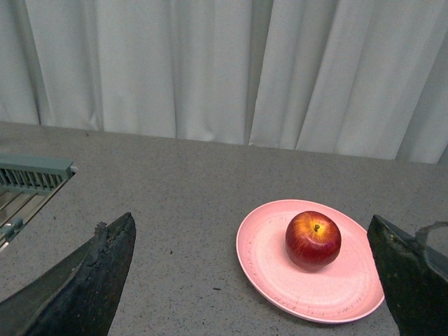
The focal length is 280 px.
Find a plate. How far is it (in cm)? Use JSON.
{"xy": [266, 269], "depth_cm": 41.3}
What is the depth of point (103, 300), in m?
0.078
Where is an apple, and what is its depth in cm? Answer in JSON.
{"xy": [313, 240], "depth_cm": 38.1}
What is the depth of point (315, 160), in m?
0.708
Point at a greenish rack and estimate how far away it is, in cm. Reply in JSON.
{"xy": [28, 178], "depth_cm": 65.1}
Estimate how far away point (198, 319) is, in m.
0.352
